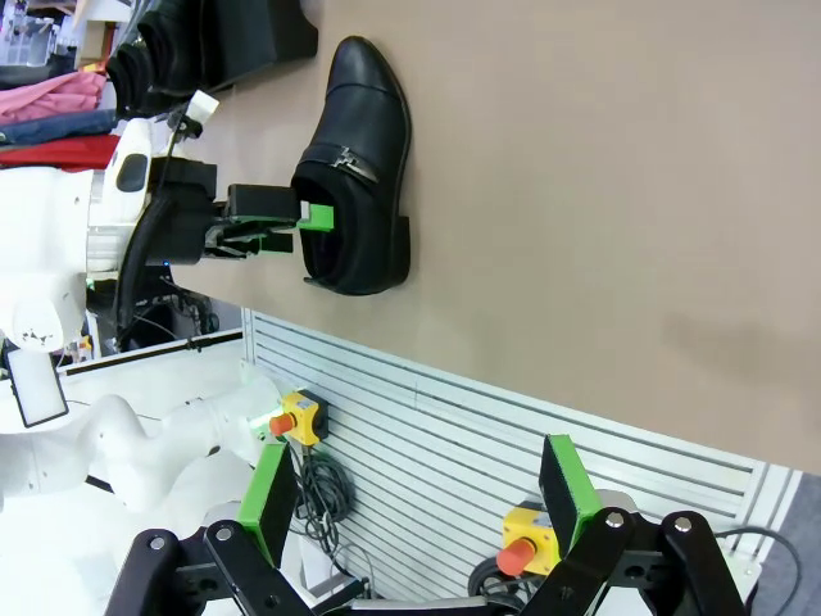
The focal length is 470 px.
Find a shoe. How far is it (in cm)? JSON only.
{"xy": [353, 154], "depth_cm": 40.4}
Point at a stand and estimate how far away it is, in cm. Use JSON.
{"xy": [250, 31], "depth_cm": 47.6}
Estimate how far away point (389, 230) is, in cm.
43.2
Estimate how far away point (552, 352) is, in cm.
38.5
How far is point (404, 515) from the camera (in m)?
0.769
